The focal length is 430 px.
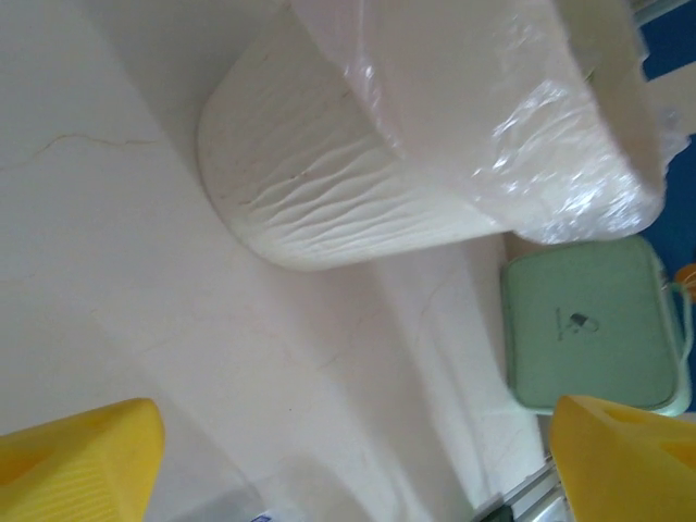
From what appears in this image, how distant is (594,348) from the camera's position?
608mm

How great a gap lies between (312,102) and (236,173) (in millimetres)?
107

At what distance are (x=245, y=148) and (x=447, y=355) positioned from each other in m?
0.400

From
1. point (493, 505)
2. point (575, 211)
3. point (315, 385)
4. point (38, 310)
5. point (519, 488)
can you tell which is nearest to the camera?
point (575, 211)

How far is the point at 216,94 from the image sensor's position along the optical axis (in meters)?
0.365

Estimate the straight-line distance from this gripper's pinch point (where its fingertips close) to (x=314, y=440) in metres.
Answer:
0.337

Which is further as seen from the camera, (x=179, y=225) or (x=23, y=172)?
(x=179, y=225)

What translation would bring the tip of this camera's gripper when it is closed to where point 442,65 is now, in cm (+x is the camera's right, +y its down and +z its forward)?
(3.7, -11.6, 8.3)

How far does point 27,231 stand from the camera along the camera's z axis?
0.278 m

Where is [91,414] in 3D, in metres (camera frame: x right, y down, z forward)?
(-0.050, 0.030, 0.082)

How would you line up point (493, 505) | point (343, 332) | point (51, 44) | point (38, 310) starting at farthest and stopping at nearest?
point (493, 505) > point (343, 332) > point (51, 44) > point (38, 310)

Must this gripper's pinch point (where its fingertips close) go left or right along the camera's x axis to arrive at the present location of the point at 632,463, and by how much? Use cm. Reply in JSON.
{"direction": "right", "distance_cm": 4.3}

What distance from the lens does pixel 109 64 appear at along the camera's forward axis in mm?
342

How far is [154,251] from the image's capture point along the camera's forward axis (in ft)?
1.097

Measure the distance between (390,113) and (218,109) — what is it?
0.198 metres

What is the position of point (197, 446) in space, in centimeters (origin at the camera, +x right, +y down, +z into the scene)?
(-11.5, 14.2, 32.4)

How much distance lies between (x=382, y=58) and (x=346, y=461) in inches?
14.58

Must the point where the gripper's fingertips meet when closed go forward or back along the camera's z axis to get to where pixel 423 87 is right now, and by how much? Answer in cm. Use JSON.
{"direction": "forward", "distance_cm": 9.6}

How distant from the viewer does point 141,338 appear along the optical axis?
31.3 cm

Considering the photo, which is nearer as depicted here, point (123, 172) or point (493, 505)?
point (123, 172)

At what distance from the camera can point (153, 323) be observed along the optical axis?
32.2 cm

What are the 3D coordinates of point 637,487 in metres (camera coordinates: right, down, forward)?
(0.045, 0.036, 0.066)

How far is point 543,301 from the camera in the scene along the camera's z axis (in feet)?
2.227

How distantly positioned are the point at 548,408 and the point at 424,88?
593mm

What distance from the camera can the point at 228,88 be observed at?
0.339 meters

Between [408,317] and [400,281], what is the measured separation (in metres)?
0.046

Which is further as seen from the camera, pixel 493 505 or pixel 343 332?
pixel 493 505
